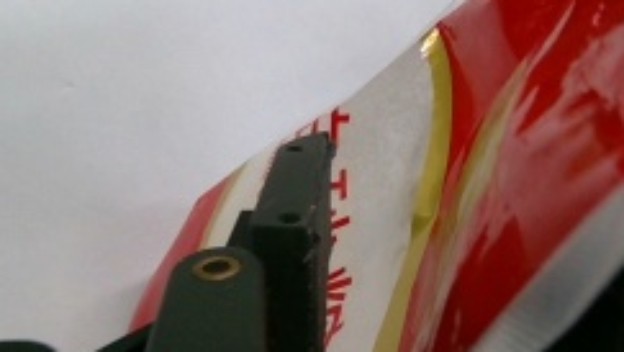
### Need depth of the surface at (258, 273) from the camera.
A: 4.6 inches B: 7.1 inches C: 2.9 inches
C

### What depth does the camera see the surface at (340, 260) at?
A: 10.9 inches B: 2.3 inches C: 23.8 inches D: 5.0 inches
D

### dist the surface at (324, 160) to the surface at (258, 273)?
A: 0.9 inches B: 1.4 inches
B

### what is distance between the surface at (291, 86) and the surface at (83, 260)
A: 1.9 inches B: 5.9 inches C: 3.3 inches
B

### depth of the surface at (324, 160)
A: 29.4 inches B: 7.9 inches C: 4.1 inches D: 15.2 inches
C

### For this image, determine the depth of the surface at (234, 330).
A: 5.5 inches B: 1.1 inches C: 2.5 inches D: 0.5 inches
C

### What's the camera's distance to the surface at (57, 211)?
A: 8.4 inches B: 16.7 inches
A

